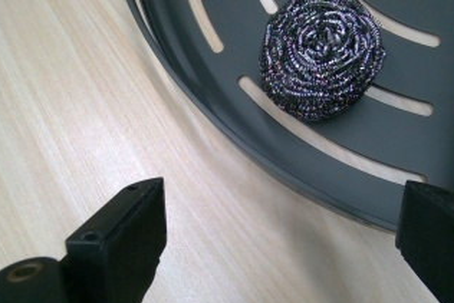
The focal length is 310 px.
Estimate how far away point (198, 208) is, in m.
0.179
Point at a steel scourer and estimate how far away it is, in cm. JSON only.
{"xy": [321, 58], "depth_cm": 13.9}
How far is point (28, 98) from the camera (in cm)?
20.0
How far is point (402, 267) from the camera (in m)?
0.162
